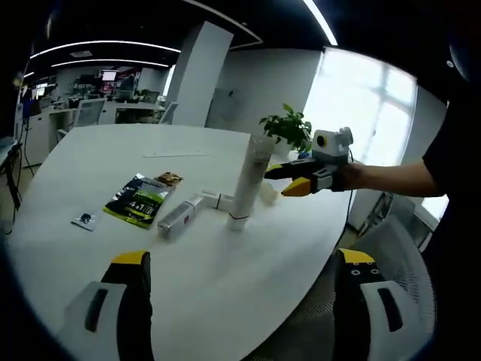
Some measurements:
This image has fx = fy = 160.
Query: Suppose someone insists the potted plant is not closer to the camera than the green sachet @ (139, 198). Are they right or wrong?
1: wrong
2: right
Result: 2: right
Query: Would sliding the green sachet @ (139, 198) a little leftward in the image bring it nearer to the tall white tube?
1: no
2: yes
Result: 1: no
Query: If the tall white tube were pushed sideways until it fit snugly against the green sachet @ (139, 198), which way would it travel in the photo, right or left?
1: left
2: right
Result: 1: left
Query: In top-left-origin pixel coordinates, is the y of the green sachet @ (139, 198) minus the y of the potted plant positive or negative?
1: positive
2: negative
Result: 1: positive
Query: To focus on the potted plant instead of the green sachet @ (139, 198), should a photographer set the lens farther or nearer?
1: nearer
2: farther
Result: 2: farther
